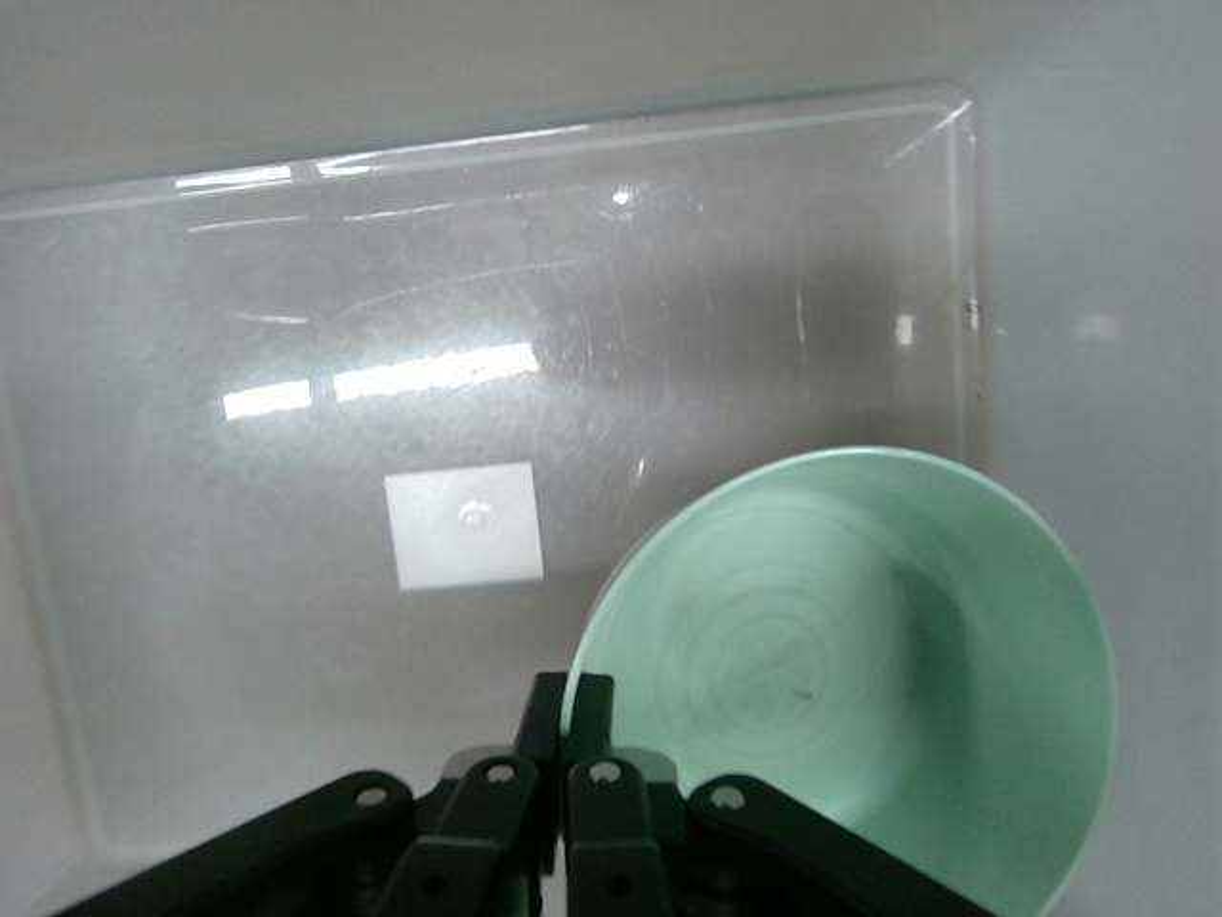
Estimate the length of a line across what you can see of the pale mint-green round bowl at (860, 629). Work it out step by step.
Real size ≈ 10.9 cm
Opposite edges: (631, 554), (1114, 741)
Size in pixels = √((1114 - 631)² + (741 - 554)²) = 518 px
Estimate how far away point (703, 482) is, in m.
0.218
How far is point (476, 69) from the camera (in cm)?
19.9
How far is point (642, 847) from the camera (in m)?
0.093
